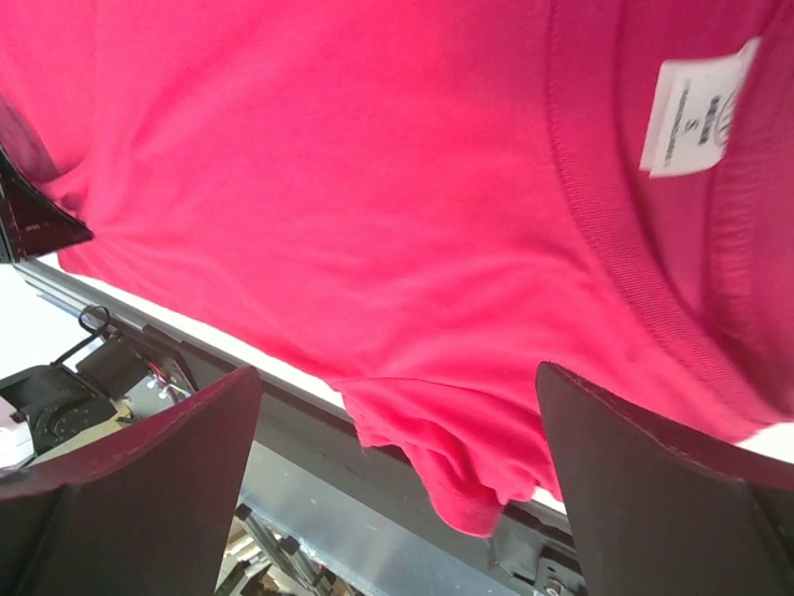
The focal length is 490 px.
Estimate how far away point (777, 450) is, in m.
0.18
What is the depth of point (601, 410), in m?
0.10
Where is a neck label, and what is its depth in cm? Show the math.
Position in the image: (695, 112)
Endpoints: (655, 91), (732, 116)
Size in the image = √((732 - 655)² + (116 - 91)²) = 81 px
True size ≈ 2.0 cm
Depth = focal length × true size / size in the image = 490 × 2.0 / 81 = 12.1 cm
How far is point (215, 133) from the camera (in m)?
0.25
